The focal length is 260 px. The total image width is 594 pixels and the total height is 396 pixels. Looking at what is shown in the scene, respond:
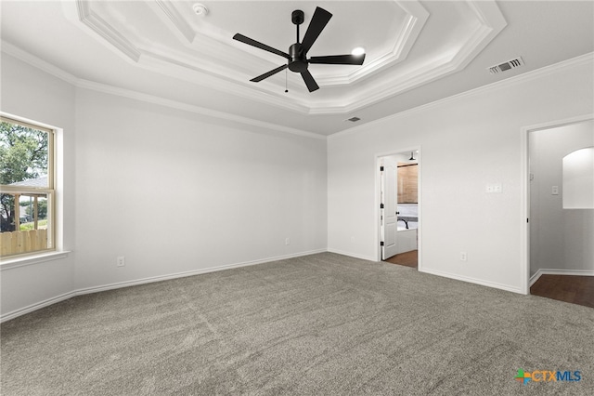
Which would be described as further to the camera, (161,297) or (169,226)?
(169,226)

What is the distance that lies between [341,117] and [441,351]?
3.86 meters

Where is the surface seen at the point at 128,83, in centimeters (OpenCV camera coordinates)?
(-219, -149, 340)

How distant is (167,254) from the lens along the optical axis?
3977 mm

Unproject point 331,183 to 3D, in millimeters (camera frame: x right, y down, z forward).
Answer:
(799, -330, 5996)

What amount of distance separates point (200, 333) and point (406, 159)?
6967 mm

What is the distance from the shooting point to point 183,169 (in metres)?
4.12

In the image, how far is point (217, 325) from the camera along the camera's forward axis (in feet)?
8.27

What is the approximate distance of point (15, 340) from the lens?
2248mm

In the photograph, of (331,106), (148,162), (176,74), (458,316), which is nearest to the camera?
(458,316)

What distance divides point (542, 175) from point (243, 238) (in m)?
5.14

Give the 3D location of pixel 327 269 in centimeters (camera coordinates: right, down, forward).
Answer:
(52, 123, 454)

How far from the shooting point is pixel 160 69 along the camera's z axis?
10.1 feet

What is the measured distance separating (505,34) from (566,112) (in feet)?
4.30

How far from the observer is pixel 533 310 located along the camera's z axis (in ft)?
9.16

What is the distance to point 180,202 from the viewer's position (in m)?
4.09

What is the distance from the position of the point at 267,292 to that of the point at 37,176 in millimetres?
3023

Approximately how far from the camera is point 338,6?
2451mm

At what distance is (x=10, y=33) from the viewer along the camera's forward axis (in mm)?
2389

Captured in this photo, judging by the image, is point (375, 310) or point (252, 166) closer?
point (375, 310)

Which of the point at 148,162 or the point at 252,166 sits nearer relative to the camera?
the point at 148,162

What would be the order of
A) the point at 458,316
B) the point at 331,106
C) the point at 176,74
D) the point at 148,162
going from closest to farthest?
the point at 458,316, the point at 176,74, the point at 148,162, the point at 331,106

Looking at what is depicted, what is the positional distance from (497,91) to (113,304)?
5496 millimetres
